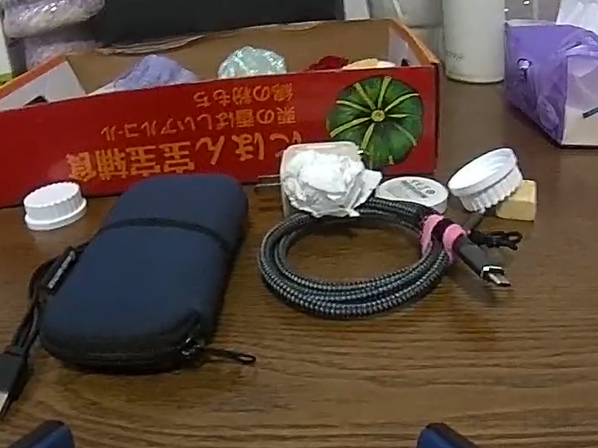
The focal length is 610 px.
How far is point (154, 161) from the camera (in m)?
0.376
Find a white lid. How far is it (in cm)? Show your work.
Location: (56, 203)
Endpoints: (24, 213), (84, 198)
Size in pixels = √((84 - 24)² + (213 - 198)²) = 62 px
True size ≈ 3.9 cm
Depth = focal length × true size / size in pixels = 610 × 3.9 / 62 = 38.4 cm
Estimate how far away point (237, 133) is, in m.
0.360
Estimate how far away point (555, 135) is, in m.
0.387
